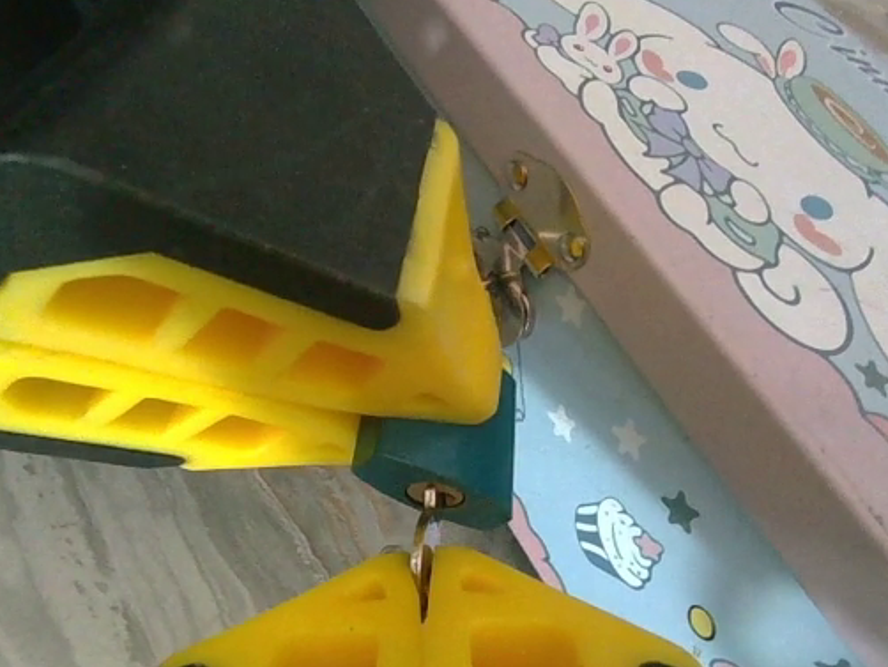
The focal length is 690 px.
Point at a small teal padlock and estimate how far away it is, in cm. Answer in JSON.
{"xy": [448, 457], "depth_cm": 9.0}
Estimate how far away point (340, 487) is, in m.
0.160
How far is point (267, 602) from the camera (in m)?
0.143
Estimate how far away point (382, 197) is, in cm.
7.0
